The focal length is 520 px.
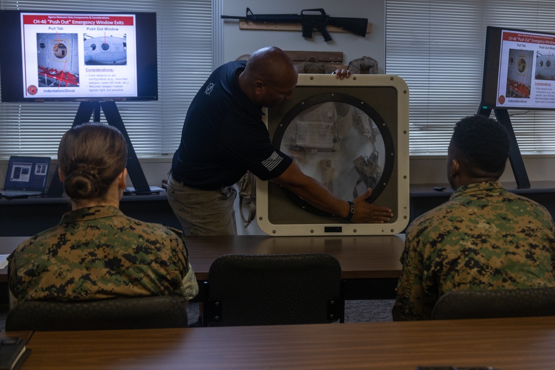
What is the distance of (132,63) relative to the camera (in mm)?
3513

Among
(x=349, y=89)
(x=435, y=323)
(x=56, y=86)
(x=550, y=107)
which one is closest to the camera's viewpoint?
(x=435, y=323)

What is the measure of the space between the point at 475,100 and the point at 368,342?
4.11 meters

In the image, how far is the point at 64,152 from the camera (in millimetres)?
1242

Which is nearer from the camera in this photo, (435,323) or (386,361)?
(386,361)

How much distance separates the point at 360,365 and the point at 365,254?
85cm

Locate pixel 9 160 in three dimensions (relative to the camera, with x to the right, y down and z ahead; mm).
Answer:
(-1933, -175, 3732)

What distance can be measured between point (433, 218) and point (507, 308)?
12.0 inches

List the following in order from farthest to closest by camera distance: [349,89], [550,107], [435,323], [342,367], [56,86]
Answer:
1. [550,107]
2. [56,86]
3. [349,89]
4. [435,323]
5. [342,367]

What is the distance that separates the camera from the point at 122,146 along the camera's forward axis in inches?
50.6

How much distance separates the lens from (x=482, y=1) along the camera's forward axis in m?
4.57

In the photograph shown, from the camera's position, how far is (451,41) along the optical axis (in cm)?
454

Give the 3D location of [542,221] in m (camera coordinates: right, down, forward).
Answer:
(0.66, 0.09, 1.29)

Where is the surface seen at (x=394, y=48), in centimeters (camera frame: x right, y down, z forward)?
(100, -116, 443)

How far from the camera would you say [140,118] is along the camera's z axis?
13.5 ft

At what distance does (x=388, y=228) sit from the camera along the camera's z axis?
202 centimetres

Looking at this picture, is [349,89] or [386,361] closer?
[386,361]

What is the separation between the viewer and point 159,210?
3.52 meters

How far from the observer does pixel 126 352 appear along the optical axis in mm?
939

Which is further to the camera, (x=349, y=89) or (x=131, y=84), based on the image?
(x=131, y=84)

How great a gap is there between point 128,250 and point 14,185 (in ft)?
9.38

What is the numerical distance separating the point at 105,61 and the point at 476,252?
116 inches

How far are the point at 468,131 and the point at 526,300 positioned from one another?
514 mm
